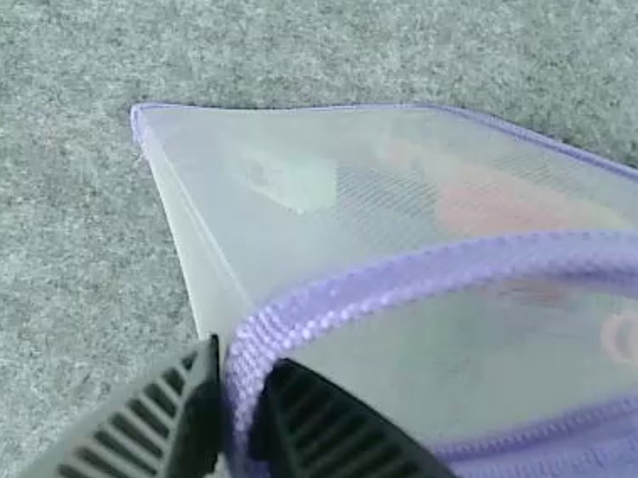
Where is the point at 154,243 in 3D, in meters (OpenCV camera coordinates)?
(-0.065, 0.002, 0.299)

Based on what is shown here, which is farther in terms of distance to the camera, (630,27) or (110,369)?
(630,27)

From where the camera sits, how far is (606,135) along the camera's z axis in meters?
0.331

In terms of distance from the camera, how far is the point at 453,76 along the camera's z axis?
12.82 inches

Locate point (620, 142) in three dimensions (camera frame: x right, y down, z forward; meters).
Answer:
(0.128, -0.041, 0.331)

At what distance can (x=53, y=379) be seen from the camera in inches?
11.26

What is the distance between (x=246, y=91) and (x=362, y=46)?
0.053 metres

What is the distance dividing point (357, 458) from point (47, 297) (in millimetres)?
219

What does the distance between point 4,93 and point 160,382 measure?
0.223 metres

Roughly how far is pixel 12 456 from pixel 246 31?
0.191m

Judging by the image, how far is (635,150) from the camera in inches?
13.05

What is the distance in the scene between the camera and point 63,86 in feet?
0.992

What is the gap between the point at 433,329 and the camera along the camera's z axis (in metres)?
0.282

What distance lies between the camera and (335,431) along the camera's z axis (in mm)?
107

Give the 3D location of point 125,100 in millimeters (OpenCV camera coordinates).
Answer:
(-79, -56, 305)

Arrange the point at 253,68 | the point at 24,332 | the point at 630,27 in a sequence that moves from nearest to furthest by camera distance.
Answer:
the point at 24,332, the point at 253,68, the point at 630,27

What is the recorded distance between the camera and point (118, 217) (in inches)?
11.74

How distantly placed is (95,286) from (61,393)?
4.2 centimetres

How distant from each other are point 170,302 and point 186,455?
0.195m

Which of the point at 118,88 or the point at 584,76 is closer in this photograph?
the point at 118,88

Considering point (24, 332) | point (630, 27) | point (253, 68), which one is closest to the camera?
point (24, 332)

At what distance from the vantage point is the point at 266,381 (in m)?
0.119
